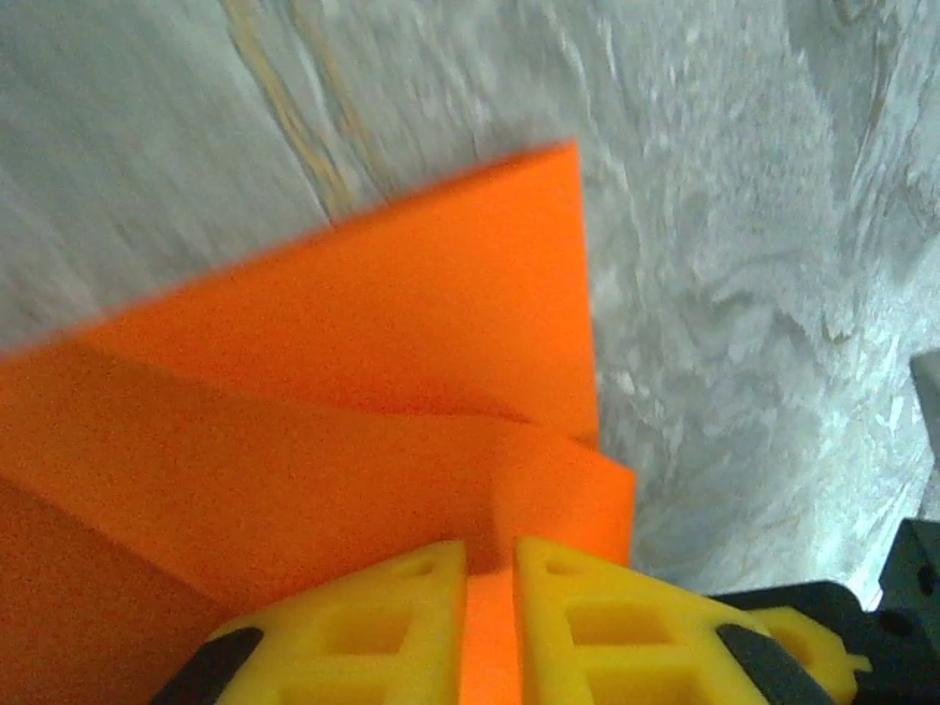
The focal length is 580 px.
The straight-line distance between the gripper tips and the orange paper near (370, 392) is four centimetres.
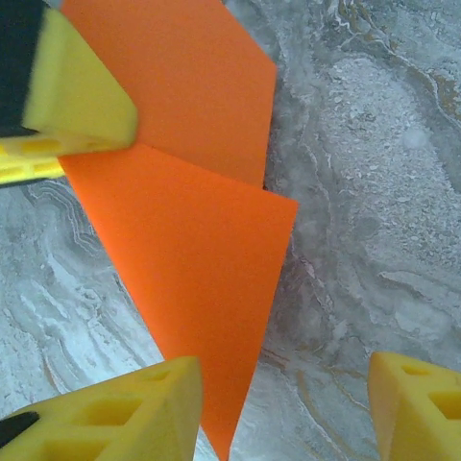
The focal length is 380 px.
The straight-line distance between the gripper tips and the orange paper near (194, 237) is six centimetres.
